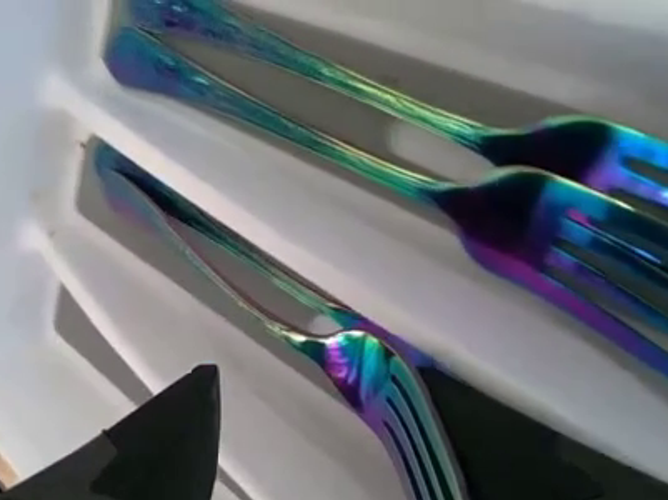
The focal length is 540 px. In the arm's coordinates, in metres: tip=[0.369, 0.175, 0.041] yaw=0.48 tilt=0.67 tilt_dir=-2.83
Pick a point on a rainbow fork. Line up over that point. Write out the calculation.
Rainbow fork: at (380, 392)
Spot straight below the gripper: (386, 348)
Offset right in the image ≈ 0.000 m
Offset up in the image ≈ -0.011 m
Image right, in the arm's axes = (cos(yaw), sin(yaw)) = (cos(0.48), sin(0.48)) = (0.887, 0.462)
Image up, in the arm's axes = (-sin(yaw), cos(yaw)) = (-0.462, 0.887)
Move = offset right * image right + offset up * image up = 0.000 * (0.887, 0.462) + (-0.011) * (-0.462, 0.887) = (0.005, -0.010) m
New position = tip + move = (0.369, 0.175) + (0.005, -0.010) = (0.374, 0.165) m
Distance to move = sqrt(0.005^2 + (-0.010)^2) = 0.011 m
Lined up already (within 0.02 m)? 0.011 < 0.02, so yes
